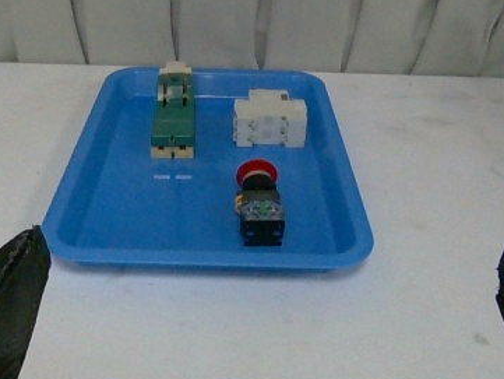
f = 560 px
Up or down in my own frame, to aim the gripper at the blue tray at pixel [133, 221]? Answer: down
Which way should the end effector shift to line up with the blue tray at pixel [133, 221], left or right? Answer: left
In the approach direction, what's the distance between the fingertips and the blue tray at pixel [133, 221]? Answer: 12.0 inches
